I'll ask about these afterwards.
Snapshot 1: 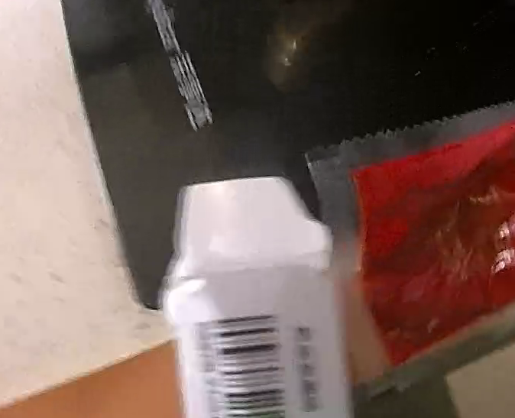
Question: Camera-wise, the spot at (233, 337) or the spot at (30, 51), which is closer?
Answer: the spot at (233, 337)

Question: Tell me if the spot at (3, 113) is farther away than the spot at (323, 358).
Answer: yes

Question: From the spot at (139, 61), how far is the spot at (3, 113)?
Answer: 0.053 meters

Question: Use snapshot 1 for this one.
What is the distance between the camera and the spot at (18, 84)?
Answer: 0.154 meters

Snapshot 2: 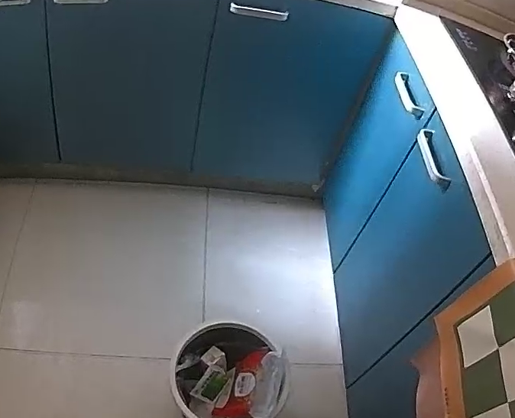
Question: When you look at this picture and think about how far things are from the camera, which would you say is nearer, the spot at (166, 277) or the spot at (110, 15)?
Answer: the spot at (110, 15)

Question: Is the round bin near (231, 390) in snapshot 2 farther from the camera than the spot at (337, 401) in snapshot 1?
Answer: yes

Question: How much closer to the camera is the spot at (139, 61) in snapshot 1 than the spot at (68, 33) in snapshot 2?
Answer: 0.871 meters

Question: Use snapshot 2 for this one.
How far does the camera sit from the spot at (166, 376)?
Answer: 1.081 meters

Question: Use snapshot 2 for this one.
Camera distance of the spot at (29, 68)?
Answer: 1.081 meters

